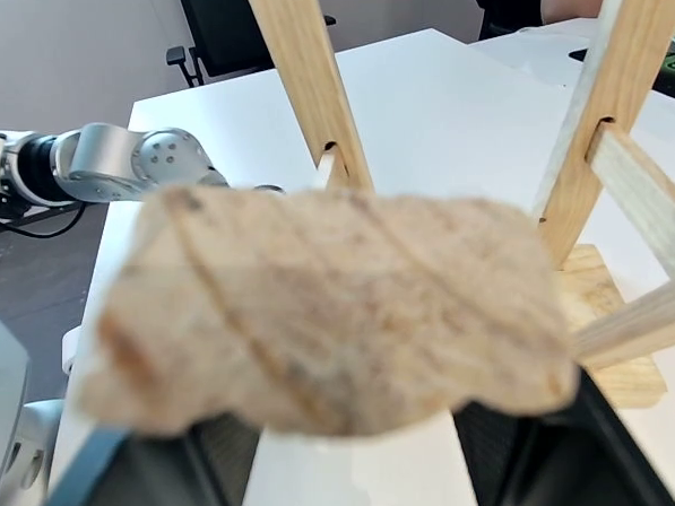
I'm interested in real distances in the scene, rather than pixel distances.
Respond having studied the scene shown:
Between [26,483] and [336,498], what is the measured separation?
0.223 m

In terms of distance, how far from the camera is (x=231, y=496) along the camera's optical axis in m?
0.073

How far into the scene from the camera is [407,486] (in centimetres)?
21.3

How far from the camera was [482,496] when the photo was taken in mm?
74

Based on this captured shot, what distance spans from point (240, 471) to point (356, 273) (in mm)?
54

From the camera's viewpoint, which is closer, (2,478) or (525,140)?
(2,478)

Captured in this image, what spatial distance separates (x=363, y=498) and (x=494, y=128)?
1.588 ft

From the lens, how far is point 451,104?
56.1cm

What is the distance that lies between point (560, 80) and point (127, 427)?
727mm

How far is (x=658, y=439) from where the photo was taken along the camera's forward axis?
0.678 ft

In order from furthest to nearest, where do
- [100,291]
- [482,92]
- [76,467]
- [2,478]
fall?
[482,92] > [100,291] > [2,478] > [76,467]

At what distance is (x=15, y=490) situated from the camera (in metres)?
0.233

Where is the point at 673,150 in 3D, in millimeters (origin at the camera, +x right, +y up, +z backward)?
(404, 123, -402)

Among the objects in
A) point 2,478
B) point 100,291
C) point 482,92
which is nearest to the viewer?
point 2,478

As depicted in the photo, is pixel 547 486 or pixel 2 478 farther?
pixel 2 478

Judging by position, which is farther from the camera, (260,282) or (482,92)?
(482,92)

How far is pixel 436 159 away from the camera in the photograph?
0.458m

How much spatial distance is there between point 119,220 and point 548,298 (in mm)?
522

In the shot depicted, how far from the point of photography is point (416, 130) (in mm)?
518

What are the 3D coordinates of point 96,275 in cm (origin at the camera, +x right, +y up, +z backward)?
(-27.6, -2.6, -40.0)

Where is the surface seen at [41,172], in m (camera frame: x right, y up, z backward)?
(-0.270, 0.073, -0.320)

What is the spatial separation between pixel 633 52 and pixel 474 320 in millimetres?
170

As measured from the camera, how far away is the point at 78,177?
0.303 metres
